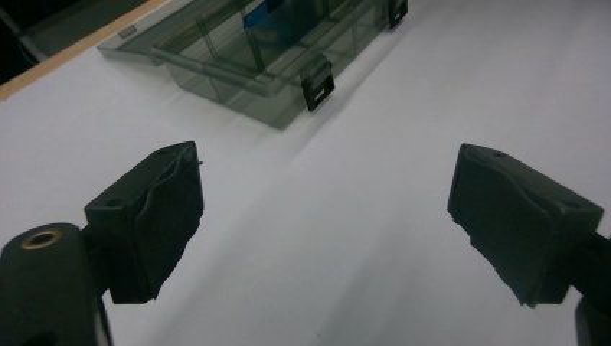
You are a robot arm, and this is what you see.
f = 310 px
i need the depth for the box at (238, 87)
(Unit: cm) Leave out the unit.
20.4
So how far away from us is point (492, 35) in this picture? (Unit: cm) Leave out the unit.
24.8
Please compute the straight-line distance between point (433, 312) and the box at (238, 87). (Unit: cm) Leave out the unit.
16.7
What is the distance between the camera and point (509, 280)? (Unit: cm) Leave out the unit.
7.8
Is the separation between point (300, 327) and the camera under 8.1 centimetres?
No
If I'm looking through this camera, how far away is point (433, 312)? (Unit: cm) Leave out the unit.
13.3
Say the depth of point (241, 303). (Unit: cm) Leave out the unit.
14.9
Judge whether point (335, 323) lies more than 20 centimetres away from the camera.
No
